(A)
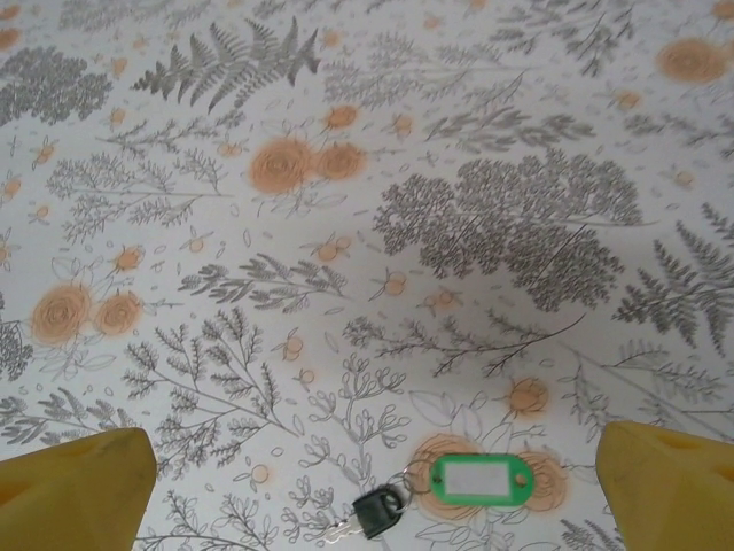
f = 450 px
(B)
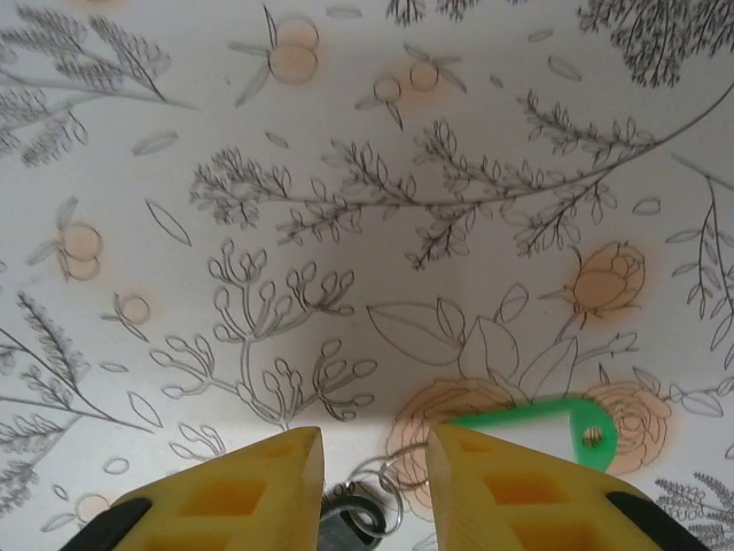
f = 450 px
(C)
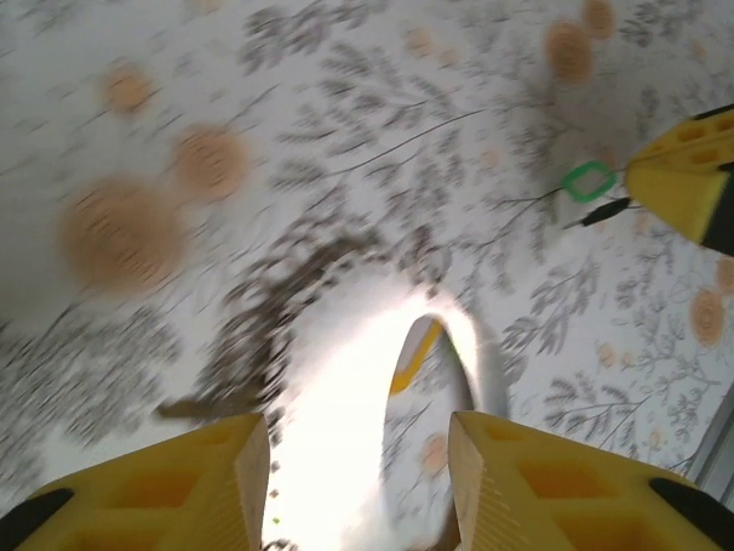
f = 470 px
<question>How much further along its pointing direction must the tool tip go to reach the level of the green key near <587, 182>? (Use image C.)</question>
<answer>7.8 in forward.</answer>
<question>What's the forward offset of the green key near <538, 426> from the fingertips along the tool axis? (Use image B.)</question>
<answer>Looks like 0.7 in.</answer>
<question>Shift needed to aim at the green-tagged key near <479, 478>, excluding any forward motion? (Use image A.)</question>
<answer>The offset is 2.1 in to the right and 4.3 in down.</answer>
